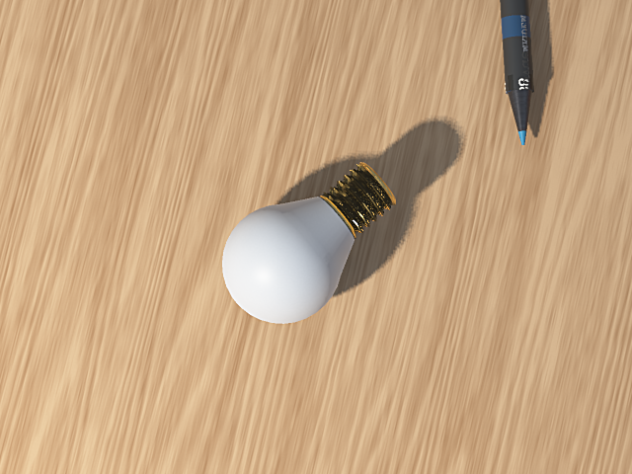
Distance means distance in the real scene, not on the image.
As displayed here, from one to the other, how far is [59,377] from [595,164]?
267 mm

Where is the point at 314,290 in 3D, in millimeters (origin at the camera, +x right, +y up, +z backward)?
(-1, -24, -1225)

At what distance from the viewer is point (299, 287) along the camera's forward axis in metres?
1.221

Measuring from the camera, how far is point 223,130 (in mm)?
1281

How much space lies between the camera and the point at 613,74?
129.2 centimetres

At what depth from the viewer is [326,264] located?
1.226 meters

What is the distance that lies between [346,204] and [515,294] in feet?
0.312

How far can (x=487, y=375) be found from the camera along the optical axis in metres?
1.267

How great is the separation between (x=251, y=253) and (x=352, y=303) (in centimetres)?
7.0

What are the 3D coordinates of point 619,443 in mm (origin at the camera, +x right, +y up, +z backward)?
(139, -95, -1264)

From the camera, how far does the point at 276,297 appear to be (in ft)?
4.009

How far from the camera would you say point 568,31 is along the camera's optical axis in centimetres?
129.4

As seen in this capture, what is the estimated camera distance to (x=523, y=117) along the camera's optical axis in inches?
50.27

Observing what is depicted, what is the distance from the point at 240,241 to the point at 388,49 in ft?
0.420

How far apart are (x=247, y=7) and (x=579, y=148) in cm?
16.8

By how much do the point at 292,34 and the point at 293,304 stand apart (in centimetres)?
14.0

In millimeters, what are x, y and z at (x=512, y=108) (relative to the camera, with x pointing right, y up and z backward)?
(91, 60, -1280)

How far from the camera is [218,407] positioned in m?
1.260
